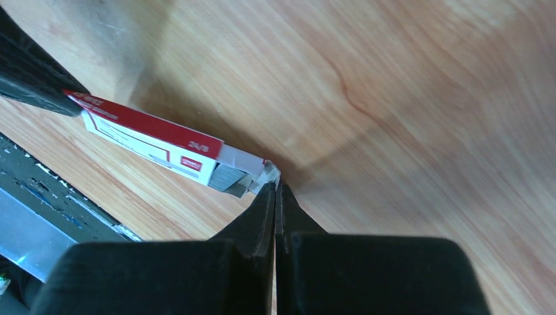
camera depth of the surface at (359, 47)	9.4 cm
the surface at (267, 12) distance to camera	9.8 cm
depth of the surface at (181, 33)	11.6 cm
the surface at (41, 76) to the surface at (181, 33) straight line	5.3 cm
the surface at (41, 76) depth value	10.2 cm
